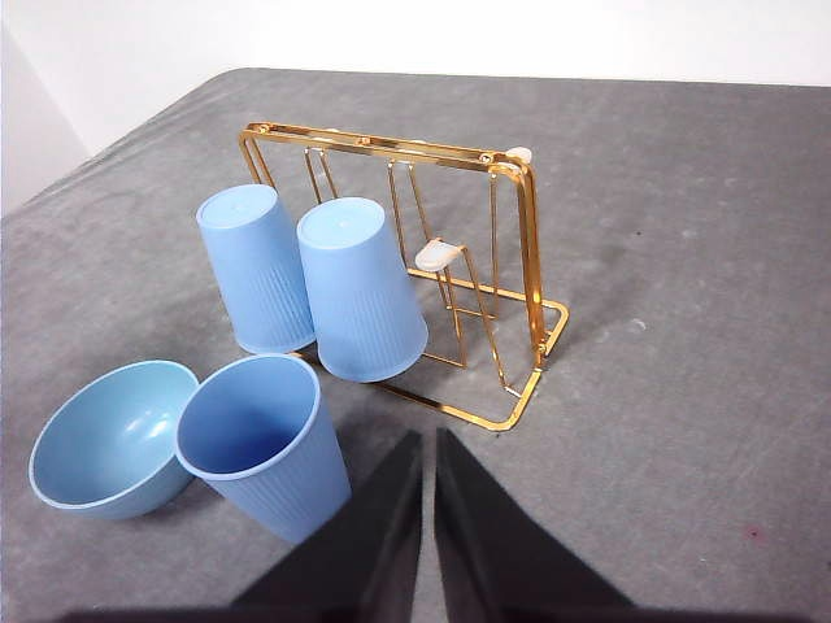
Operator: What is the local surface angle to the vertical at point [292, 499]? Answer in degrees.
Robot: 7
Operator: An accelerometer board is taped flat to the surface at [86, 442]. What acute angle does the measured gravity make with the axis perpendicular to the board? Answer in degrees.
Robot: 62
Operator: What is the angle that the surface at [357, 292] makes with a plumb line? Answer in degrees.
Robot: 9
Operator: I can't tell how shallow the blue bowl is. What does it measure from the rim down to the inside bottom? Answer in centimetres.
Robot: 5.1
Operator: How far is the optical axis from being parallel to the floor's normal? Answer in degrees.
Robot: 47
